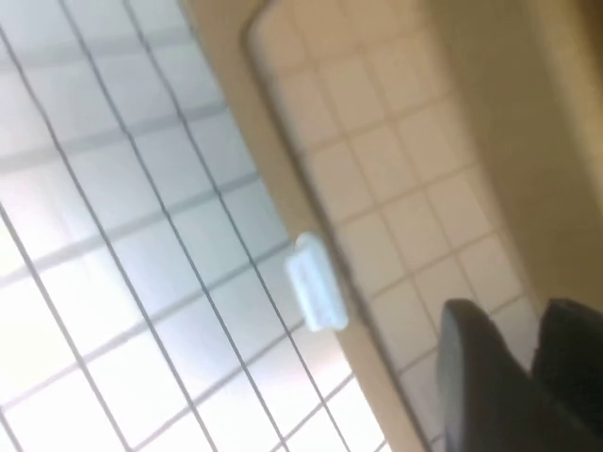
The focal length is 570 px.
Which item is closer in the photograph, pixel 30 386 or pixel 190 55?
pixel 30 386

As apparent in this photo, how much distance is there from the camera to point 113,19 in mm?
348

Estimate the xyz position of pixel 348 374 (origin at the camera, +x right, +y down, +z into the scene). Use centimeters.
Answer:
(3.6, 9.5, 38.0)

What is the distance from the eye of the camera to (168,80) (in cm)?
36.0

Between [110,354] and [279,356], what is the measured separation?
105mm

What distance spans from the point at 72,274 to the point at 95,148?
73 mm

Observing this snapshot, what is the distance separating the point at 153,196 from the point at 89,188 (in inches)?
1.42

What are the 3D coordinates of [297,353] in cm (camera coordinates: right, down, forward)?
(0.2, 7.7, 35.9)

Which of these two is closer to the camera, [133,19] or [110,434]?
[110,434]

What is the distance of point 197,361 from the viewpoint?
0.315m

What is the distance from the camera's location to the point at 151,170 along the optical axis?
1.094 feet

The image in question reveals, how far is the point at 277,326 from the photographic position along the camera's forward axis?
356mm

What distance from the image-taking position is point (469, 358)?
0.295 ft

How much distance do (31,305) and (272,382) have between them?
0.468 feet

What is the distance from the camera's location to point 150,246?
31.8cm

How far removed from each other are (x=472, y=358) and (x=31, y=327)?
9.21 inches

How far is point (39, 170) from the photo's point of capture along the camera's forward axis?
0.957 feet

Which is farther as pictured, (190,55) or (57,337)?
(190,55)

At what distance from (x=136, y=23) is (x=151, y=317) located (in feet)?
0.607

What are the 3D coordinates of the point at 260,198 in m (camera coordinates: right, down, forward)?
(-0.022, -0.023, 0.380)

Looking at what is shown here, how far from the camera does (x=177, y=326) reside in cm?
31.4
